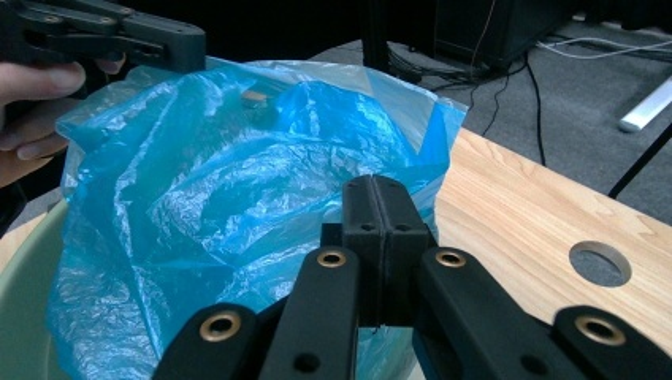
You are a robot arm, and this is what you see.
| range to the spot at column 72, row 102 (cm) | 21.4 |
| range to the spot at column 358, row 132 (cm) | 17.3 |
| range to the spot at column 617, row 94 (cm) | 137.5 |
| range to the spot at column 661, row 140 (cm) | 85.0 |
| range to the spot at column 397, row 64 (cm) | 164.7 |
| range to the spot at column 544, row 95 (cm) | 144.2 |
